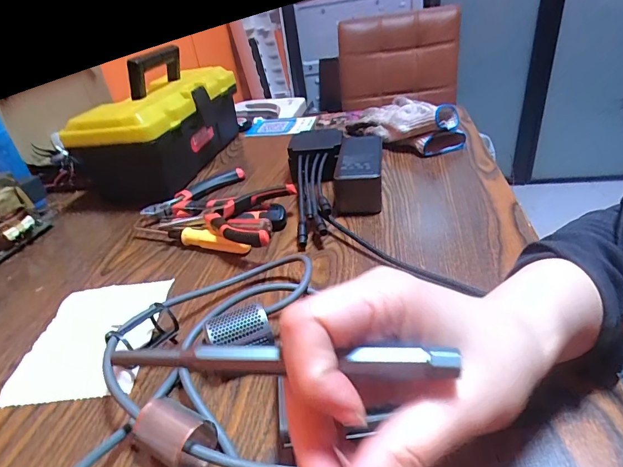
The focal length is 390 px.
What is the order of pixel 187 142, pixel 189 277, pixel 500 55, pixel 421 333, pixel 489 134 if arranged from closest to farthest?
pixel 421 333, pixel 189 277, pixel 187 142, pixel 500 55, pixel 489 134

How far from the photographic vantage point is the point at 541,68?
1.419 metres

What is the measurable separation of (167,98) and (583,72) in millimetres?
1581

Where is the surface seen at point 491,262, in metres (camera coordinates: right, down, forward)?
(0.165, 0.027, 0.358)

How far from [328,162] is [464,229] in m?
0.197

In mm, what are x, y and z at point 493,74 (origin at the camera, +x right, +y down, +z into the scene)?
(617, -542, 1329)

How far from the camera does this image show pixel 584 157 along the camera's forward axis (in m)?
1.627

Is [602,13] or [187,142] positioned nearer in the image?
[187,142]

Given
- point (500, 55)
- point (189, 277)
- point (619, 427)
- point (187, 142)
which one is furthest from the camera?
point (500, 55)

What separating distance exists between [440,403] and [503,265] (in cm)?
25.7

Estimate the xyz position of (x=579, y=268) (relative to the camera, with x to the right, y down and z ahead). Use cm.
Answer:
(15.1, 2.0, 21.9)

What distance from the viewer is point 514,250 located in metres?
0.366

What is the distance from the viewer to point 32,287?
16.37 inches

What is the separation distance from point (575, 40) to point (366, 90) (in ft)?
2.806

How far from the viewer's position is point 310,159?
0.495 m

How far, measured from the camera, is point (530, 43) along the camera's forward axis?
52.71 inches

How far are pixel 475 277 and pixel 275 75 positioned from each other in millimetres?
1230

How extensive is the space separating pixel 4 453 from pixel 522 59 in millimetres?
1646

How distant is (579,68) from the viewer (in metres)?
1.451

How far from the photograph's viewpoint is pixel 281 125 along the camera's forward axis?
0.758 metres

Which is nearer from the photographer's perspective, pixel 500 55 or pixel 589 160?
pixel 500 55

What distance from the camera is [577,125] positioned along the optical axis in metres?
1.588

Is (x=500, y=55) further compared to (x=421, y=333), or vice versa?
(x=500, y=55)
